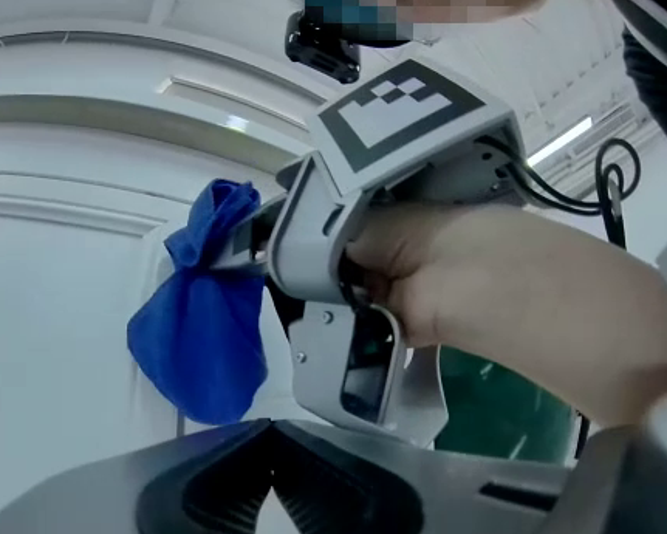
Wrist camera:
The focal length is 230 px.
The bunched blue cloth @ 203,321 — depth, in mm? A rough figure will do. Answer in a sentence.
The estimated depth of the bunched blue cloth @ 203,321 from the camera is 125mm.

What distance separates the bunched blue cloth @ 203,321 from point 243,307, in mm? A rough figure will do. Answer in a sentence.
Measured in 3D, the distance from the bunched blue cloth @ 203,321 to point 243,307 is 29mm.

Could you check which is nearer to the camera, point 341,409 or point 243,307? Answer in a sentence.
Of point 243,307 and point 341,409, the one nearer the lens is point 341,409.

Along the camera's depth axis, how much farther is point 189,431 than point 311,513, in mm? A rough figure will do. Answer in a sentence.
The camera's distance to point 189,431 is greater than its distance to point 311,513 by 76mm.

